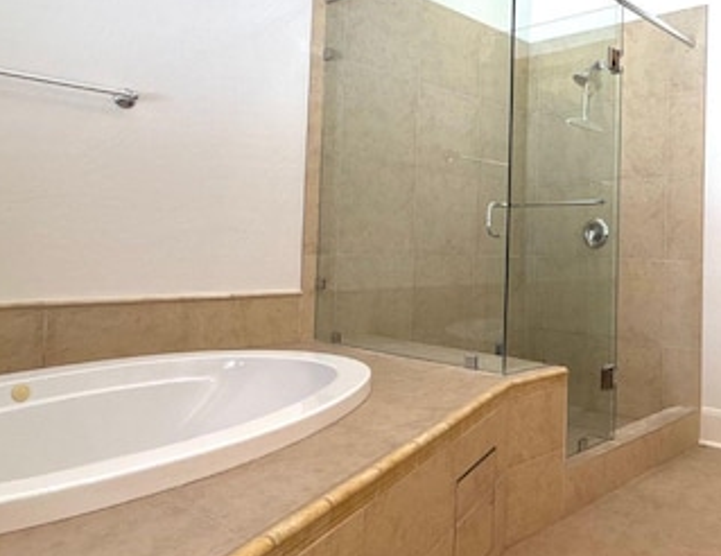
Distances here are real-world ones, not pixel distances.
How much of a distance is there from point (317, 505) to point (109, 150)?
4.76 feet

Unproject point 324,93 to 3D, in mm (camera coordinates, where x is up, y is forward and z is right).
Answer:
(739, 2467, -119)

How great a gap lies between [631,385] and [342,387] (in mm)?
1779

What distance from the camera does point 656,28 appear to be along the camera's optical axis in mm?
2628

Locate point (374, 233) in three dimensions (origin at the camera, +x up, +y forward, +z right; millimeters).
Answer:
(187, 2536, 80)

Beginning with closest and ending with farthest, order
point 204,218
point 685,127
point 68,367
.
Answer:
point 68,367, point 204,218, point 685,127

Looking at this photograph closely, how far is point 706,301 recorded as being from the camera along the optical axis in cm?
259

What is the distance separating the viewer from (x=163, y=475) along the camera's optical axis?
1.05m

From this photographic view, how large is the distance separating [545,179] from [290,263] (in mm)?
1095

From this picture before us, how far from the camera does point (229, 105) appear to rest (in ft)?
7.35

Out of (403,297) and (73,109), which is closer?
(73,109)

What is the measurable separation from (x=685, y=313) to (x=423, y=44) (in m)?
1.73

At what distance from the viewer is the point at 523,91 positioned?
2318 mm

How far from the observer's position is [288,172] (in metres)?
2.40

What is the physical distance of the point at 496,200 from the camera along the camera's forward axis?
2333 millimetres

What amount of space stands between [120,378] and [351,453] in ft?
2.70

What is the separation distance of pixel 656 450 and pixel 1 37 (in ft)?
8.62

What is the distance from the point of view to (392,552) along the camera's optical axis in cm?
117

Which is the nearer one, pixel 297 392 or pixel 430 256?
pixel 297 392

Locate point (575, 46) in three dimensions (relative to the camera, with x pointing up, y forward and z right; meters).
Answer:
(1.02, 2.48, 0.95)

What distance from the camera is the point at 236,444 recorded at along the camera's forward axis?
45.1 inches

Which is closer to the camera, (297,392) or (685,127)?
(297,392)

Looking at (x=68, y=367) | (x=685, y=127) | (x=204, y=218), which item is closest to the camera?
(x=68, y=367)
